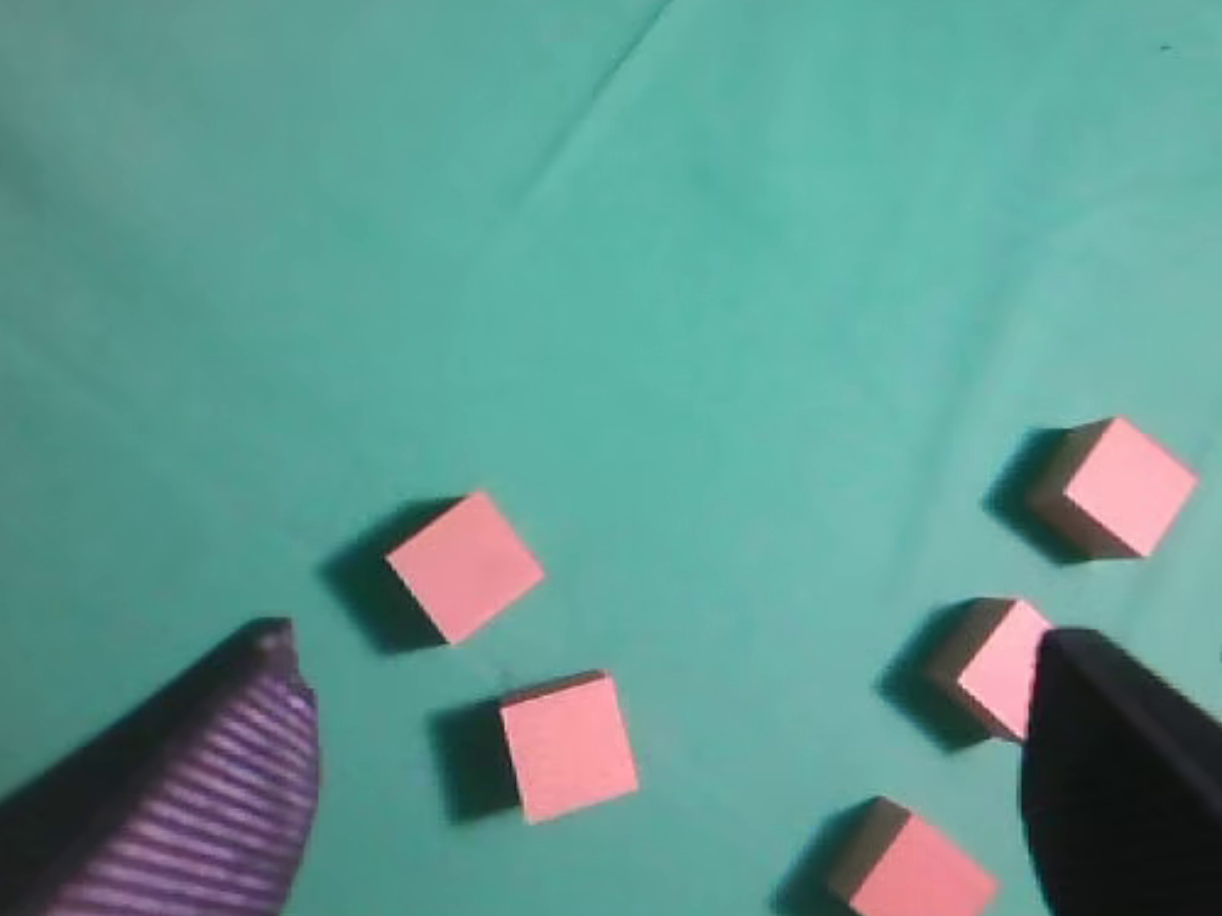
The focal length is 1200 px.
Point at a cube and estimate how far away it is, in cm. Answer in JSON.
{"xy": [569, 750], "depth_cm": 31.4}
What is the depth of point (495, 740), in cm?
33.6
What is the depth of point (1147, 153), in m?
0.40
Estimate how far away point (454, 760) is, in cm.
33.4
